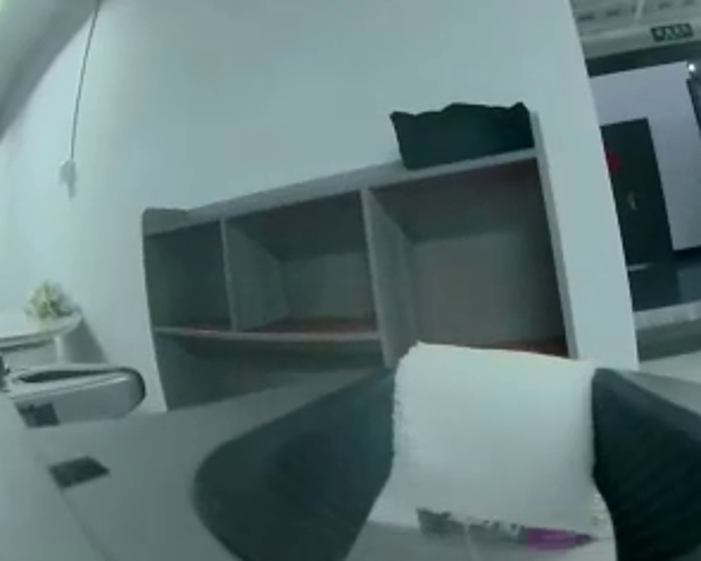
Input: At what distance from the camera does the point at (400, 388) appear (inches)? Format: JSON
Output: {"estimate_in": 4.6}
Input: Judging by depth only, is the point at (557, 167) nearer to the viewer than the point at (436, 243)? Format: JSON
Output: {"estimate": true}
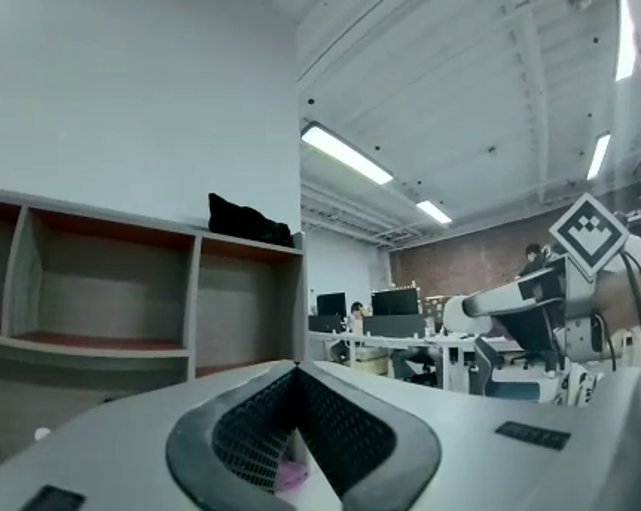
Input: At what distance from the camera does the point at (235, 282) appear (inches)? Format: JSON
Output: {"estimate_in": 21.7}
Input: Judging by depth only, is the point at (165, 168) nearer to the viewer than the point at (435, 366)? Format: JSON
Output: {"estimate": true}
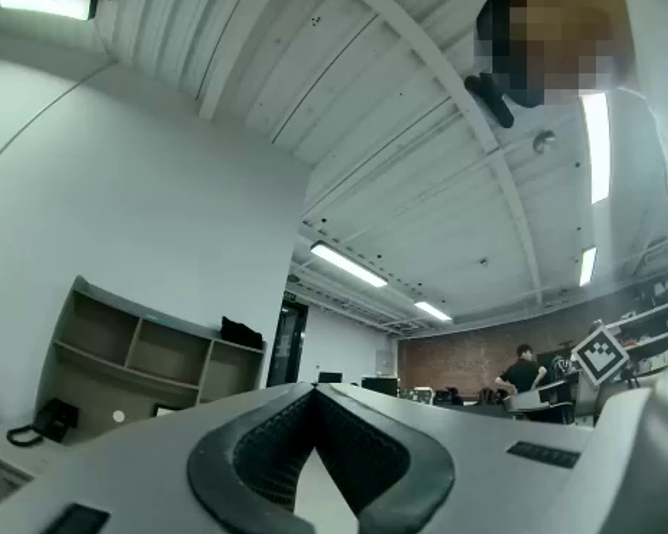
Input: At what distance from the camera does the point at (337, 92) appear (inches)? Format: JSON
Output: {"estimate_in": 52.1}
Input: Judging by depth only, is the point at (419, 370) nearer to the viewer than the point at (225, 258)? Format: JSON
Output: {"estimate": false}
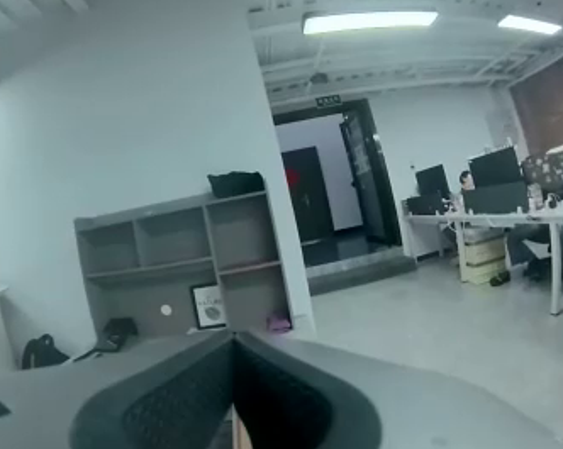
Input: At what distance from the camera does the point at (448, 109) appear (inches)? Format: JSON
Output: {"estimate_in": 148.8}
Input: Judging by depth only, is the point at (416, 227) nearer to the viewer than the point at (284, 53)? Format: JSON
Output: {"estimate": false}
